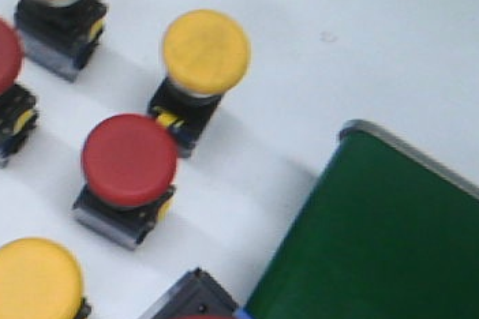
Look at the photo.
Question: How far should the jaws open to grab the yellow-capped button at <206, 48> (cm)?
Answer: 3.7 centimeters

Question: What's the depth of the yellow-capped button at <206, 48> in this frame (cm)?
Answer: 28.2 centimeters

